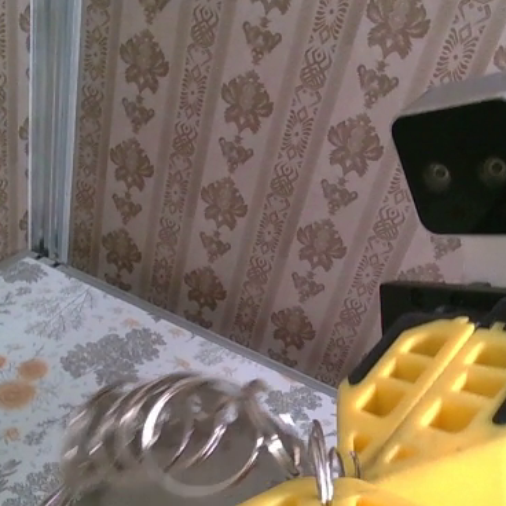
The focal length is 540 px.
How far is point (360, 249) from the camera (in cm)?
67.9
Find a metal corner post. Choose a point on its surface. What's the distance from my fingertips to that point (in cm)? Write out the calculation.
Where the fingertips would meet: at (327, 504), depth ~ 9.4 cm
Metal corner post: at (47, 238), depth ~ 80.2 cm
Ahead = object depth - fingertip depth = 80.2 - 9.4 = 70.8 cm
Right of the fingertips ~ -40.7 cm
Down from the fingertips ~ -14.0 cm
Total distance = sqrt(ahead**2 + right**2 + down**2) = sqrt(70.8**2 + (-40.7)**2 + (-14.0)**2) = 82.9 cm
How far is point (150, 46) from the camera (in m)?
0.643
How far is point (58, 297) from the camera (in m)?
0.702
